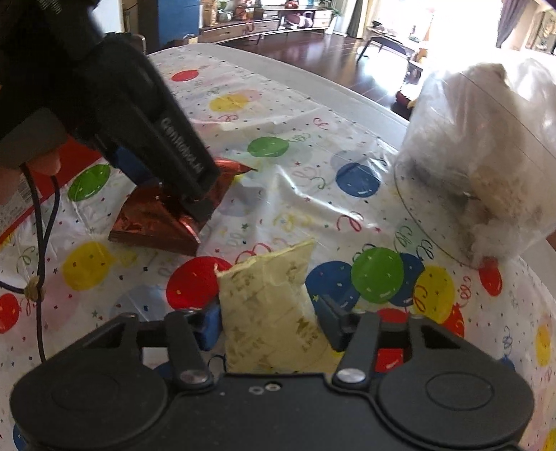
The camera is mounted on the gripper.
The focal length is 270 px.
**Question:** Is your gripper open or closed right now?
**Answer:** Open, fingers apart

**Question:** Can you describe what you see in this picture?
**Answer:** Your black gripper fingers are near a pale yellow packet on a white tablecloth with colorful dots, with a reddish packet and a black device to the left and a clear plastic bag to the right.

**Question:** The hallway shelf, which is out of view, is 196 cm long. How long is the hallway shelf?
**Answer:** 196 cm

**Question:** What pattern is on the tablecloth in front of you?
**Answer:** Colorful dots and small squiggles

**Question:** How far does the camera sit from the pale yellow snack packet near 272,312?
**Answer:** Looks like 0.120 m.

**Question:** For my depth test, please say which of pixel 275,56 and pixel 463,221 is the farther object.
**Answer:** Pixel 275,56 is further.

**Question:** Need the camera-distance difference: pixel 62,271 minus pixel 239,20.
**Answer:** Depth difference is -2.006 m.

